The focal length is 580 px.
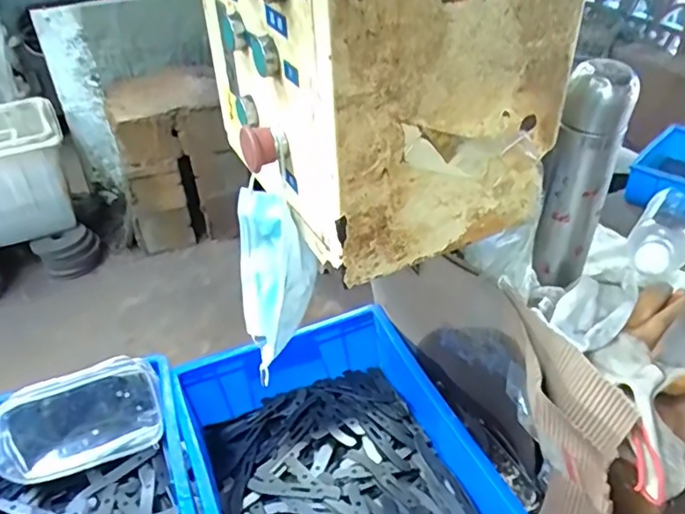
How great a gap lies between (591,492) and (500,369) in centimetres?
17.2

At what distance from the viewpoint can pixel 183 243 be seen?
218.0 cm

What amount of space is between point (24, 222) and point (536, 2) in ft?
6.423

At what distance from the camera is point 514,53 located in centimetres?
40.9

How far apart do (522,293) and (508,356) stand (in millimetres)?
93

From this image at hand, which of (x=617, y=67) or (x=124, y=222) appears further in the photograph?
(x=124, y=222)

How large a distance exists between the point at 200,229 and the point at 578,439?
1840mm

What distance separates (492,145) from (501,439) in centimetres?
43.4

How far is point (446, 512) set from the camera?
639 mm

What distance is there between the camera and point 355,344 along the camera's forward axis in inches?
33.35

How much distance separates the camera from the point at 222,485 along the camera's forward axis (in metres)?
0.733

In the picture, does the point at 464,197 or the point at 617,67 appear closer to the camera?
the point at 464,197

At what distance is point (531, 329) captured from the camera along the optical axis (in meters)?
0.527

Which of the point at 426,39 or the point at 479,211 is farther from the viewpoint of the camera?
the point at 479,211

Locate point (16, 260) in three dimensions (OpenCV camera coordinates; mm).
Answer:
(-1159, 14, 2075)

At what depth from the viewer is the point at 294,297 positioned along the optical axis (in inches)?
20.68

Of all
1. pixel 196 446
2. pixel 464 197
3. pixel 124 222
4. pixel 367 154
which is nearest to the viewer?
pixel 367 154

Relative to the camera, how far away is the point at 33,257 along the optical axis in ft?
6.884

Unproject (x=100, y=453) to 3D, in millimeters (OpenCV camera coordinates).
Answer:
(-300, 244, 723)

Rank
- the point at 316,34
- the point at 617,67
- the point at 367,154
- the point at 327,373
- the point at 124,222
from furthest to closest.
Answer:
1. the point at 124,222
2. the point at 327,373
3. the point at 617,67
4. the point at 367,154
5. the point at 316,34

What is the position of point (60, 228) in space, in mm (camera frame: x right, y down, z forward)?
(-975, -98, 2018)

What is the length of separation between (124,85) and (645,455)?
2267 millimetres

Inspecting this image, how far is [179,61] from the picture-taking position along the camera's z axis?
7.673ft
